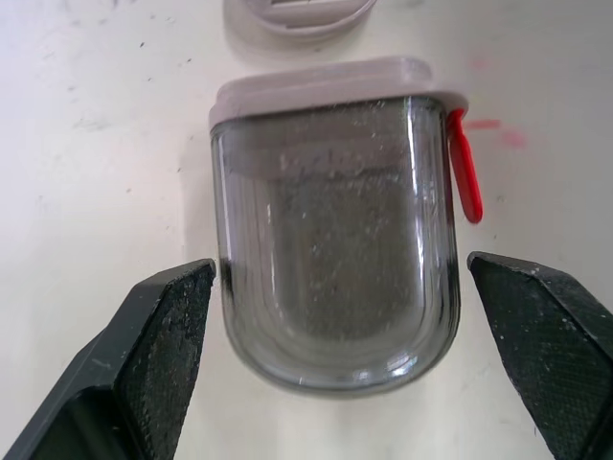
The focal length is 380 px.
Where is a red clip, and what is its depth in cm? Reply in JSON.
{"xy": [461, 153], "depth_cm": 11.6}
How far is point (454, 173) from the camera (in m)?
0.118
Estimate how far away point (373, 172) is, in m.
0.091
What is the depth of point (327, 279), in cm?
9.2
